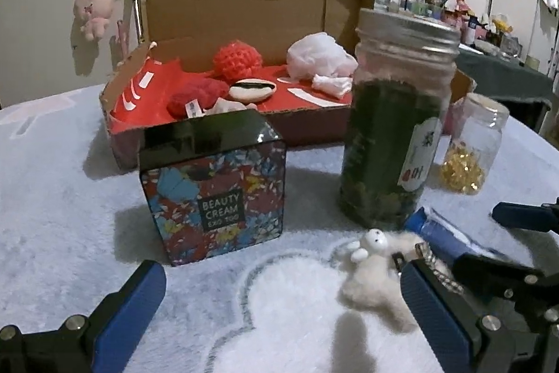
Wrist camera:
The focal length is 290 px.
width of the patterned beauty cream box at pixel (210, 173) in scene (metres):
0.067
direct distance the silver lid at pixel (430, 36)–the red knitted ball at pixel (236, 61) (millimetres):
278
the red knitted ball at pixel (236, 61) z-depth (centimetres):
33.8
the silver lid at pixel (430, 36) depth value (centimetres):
10.5
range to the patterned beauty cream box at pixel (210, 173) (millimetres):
123
